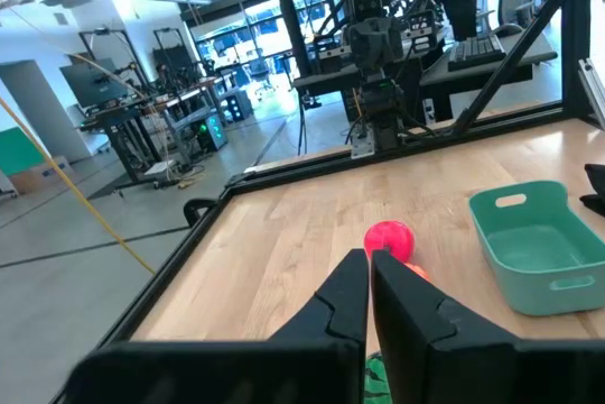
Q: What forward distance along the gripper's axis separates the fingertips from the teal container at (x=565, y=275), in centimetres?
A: 15.8
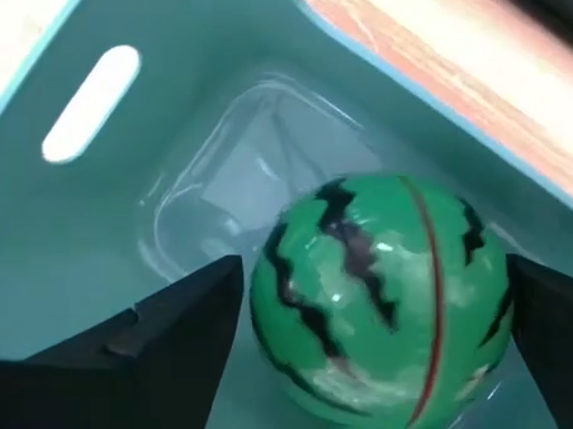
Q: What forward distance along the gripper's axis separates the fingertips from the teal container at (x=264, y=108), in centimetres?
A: 4.4
